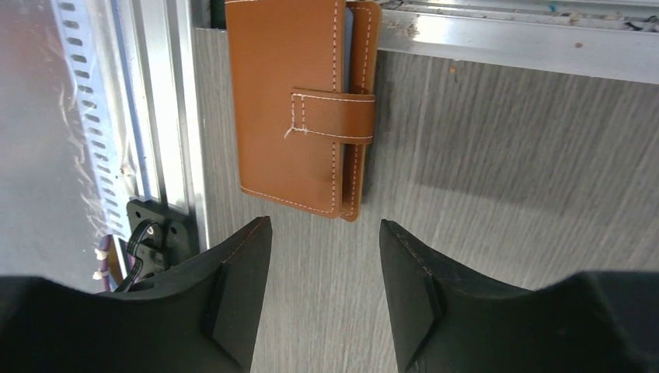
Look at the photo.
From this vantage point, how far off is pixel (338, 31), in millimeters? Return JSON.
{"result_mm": 142}
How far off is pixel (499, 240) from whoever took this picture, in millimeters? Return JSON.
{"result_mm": 159}
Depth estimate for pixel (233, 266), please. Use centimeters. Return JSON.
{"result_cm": 9.2}
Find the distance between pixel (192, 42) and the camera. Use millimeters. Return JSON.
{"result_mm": 198}
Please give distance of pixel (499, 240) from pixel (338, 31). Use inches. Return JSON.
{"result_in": 4.8}
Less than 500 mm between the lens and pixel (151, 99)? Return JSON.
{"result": true}
